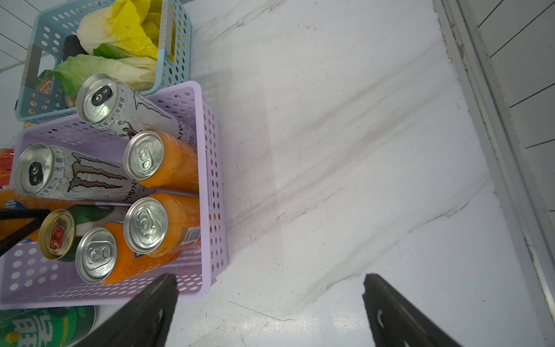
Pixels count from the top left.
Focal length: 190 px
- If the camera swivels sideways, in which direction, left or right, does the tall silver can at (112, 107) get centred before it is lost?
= left
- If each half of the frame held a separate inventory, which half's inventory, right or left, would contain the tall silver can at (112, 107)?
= left
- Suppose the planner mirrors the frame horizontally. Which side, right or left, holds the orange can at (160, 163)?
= right
